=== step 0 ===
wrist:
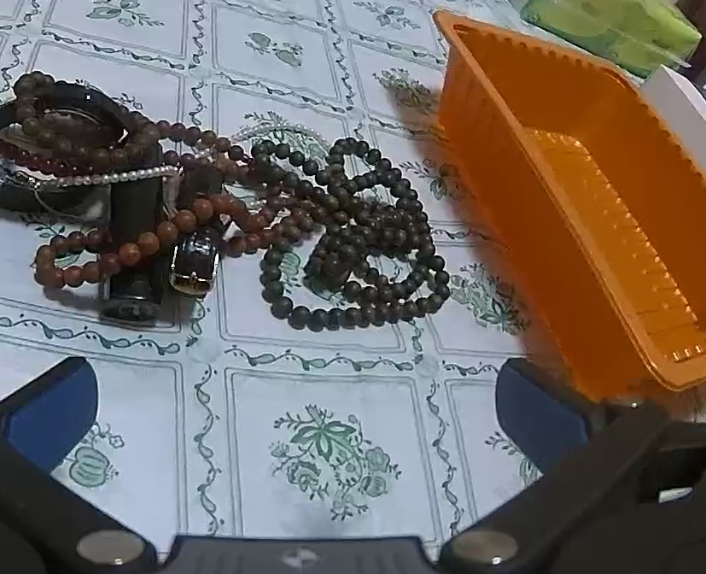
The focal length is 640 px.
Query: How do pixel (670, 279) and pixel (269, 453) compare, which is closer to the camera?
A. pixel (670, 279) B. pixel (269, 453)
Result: B
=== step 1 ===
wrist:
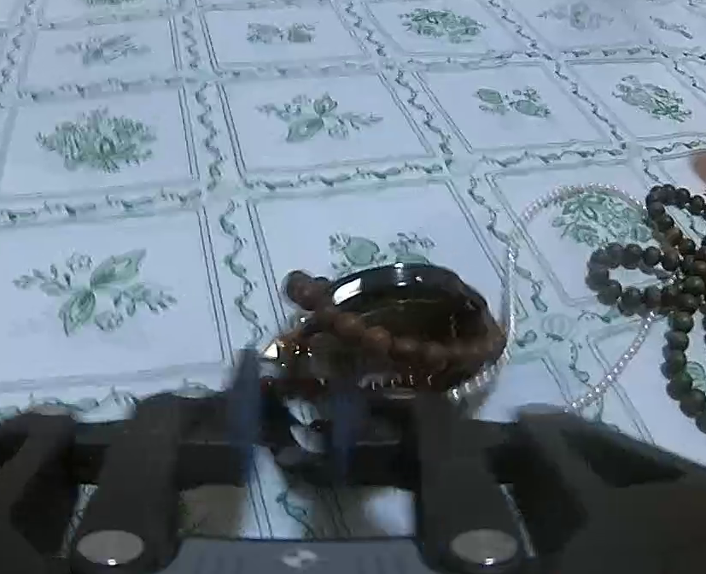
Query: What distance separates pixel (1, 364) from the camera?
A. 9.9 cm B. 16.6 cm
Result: B
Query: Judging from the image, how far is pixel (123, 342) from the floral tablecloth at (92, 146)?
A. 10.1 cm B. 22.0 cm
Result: A
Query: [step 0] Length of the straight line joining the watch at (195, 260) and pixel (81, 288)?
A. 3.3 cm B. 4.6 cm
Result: B
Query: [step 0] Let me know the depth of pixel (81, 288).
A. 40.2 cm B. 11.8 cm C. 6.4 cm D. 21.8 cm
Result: D
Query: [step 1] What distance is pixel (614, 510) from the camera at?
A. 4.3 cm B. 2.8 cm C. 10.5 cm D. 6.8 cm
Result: D
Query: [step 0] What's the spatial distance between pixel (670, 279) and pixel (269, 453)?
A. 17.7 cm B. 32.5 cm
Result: B
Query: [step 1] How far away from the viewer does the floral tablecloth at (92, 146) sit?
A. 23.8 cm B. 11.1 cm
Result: A
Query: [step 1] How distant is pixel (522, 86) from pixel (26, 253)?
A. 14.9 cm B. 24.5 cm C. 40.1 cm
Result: B
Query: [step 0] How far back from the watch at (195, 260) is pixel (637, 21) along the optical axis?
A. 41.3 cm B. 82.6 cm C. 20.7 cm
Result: A
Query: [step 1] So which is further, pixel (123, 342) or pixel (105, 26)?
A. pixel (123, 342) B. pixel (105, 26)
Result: B
